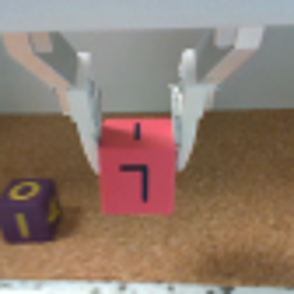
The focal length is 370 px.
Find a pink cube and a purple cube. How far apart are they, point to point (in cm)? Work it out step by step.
Pink cube: pixel (141, 180), depth ≈ 17.4 cm
Purple cube: pixel (29, 208), depth ≈ 24.8 cm
Offset across the image ≈ 8.1 cm
Depth offset = 24.8 − 17.4 = 7.4 cm
Straight-line distance = √(offset across the image² + depth offset²) = √(8.1² + 7.4²) = 11.0 cm
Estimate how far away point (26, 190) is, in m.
0.261
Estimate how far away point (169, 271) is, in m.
0.233
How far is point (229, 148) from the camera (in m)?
0.380
